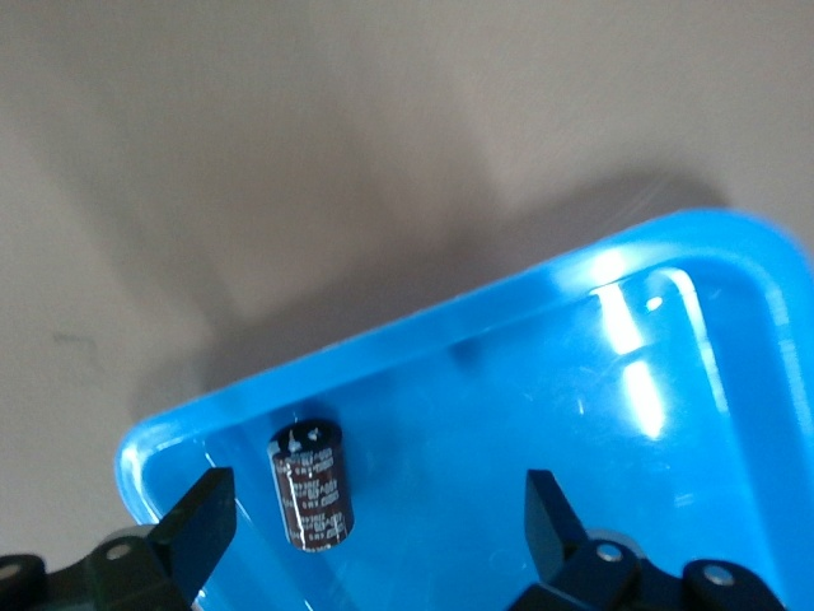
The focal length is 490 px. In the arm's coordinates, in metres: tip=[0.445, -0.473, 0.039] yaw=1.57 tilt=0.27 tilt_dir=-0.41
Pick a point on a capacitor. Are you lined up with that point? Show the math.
Capacitor: pixel (307, 448)
Going straight down, the gripper lands at: (398, 422)
Gap right in the image ≈ -0.033 m
Gap up in the image ≈ -0.001 m
Image right, in the arm's axes = (cos(yaw), sin(yaw)) = (cos(1.57), sin(1.57)) = (0.001, 1.000)
Image up, in the arm's axes = (-sin(yaw), cos(yaw)) = (-1.000, 0.001)
Move = gap right * image right + gap up * image up = -0.033 * (0.001, 1.000) + (-0.001) * (-1.000, 0.001) = (0.001, -0.033) m
Goal = tip + move = (0.445, -0.473) + (0.001, -0.033) = (0.446, -0.506) m
Length of the move = sqrt(0.001^2 + (-0.033)^2) = 0.033 m
Lined up (within 0.02 m)? 0.033 >= 0.02, so no
